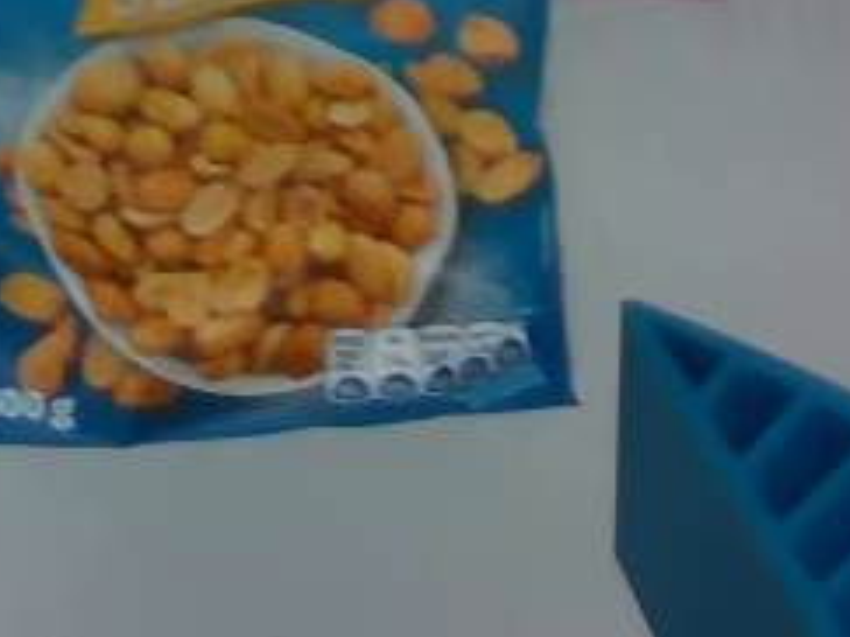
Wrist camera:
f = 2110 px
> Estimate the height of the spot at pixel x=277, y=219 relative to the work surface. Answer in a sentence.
It's 2.6 cm up.
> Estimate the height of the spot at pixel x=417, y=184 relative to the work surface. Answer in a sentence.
Its height is 3.3 cm.
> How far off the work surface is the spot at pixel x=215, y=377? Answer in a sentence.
It's 2.4 cm up.
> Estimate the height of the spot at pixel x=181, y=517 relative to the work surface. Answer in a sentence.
Its height is 0.0 cm.
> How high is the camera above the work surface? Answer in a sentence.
It's 42.2 cm up.
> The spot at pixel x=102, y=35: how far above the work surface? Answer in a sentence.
Its height is 3.3 cm.
